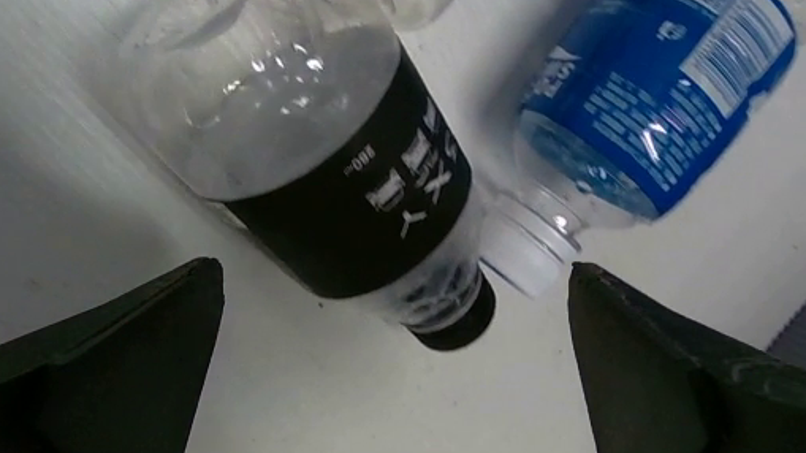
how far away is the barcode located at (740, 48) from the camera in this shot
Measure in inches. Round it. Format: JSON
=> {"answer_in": 7}
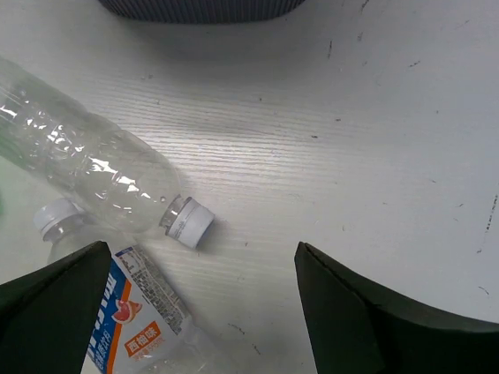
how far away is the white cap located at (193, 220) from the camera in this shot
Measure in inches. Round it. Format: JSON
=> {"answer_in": 9}
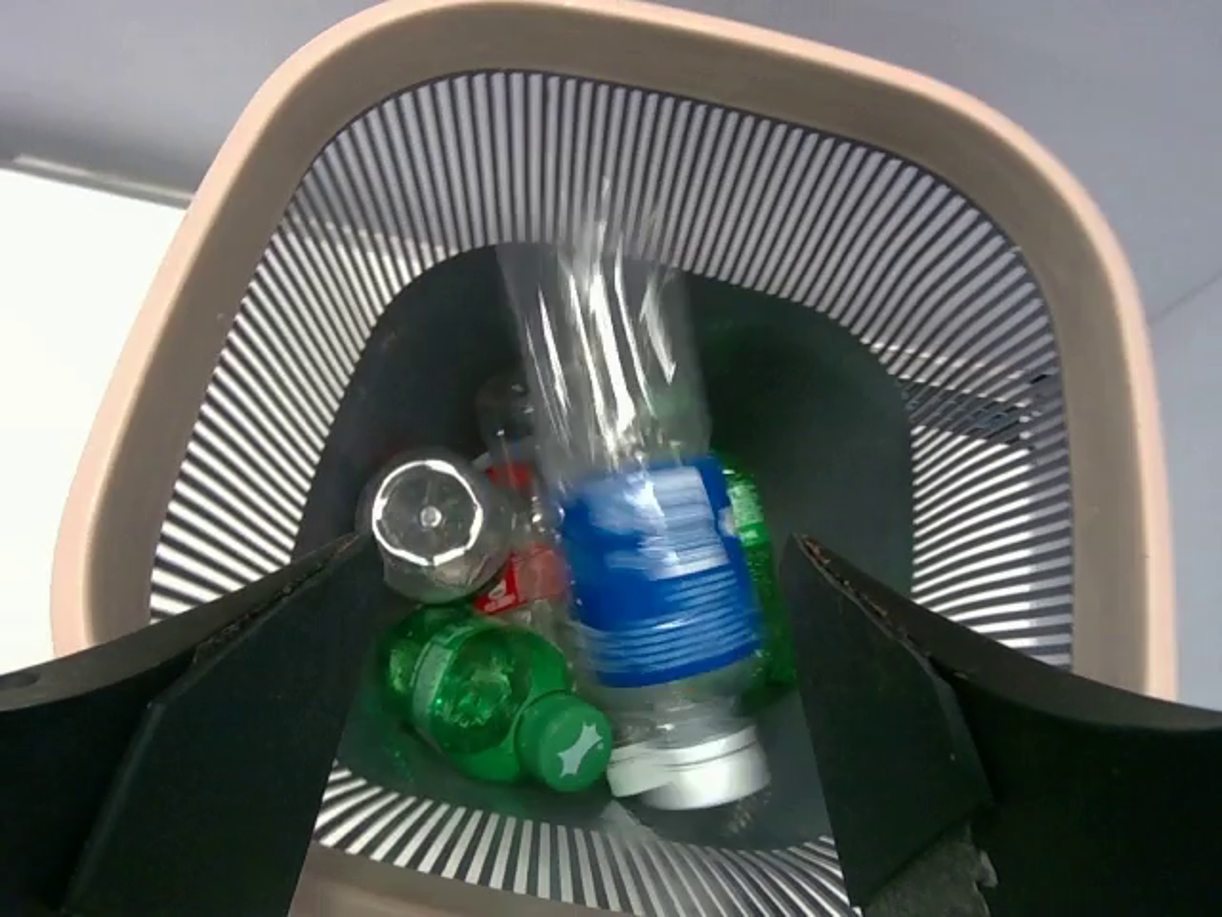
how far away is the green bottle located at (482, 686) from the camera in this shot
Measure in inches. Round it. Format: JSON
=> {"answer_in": 11}
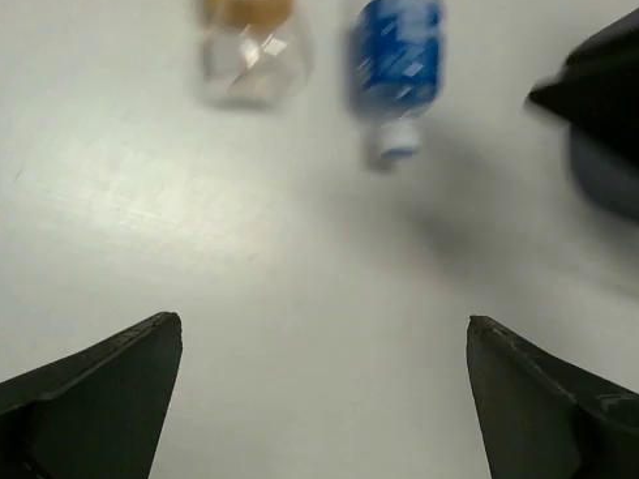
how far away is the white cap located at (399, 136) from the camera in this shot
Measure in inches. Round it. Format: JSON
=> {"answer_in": 15}
